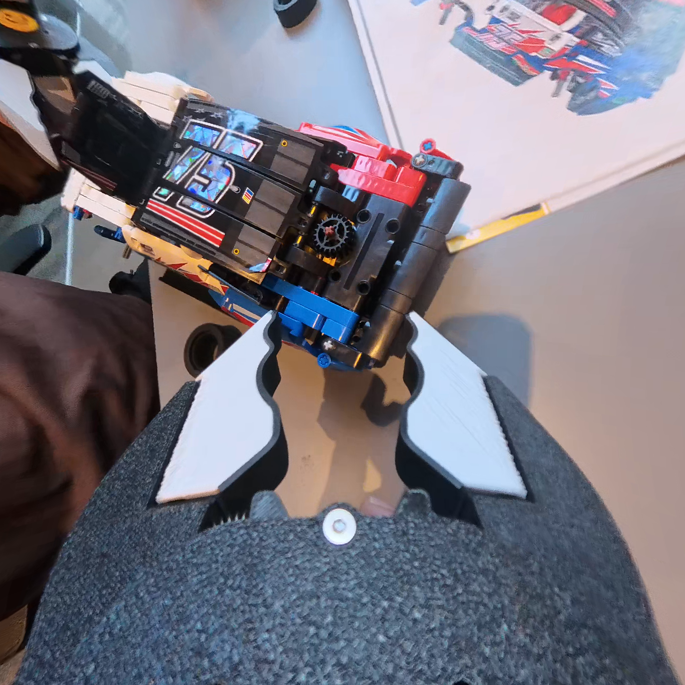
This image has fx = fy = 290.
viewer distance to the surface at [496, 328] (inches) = 6.2
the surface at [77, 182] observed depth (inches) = 8.7
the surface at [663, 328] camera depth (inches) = 5.1
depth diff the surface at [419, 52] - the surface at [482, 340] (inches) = 1.6
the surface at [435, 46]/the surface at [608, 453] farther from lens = surface at [435, 46]
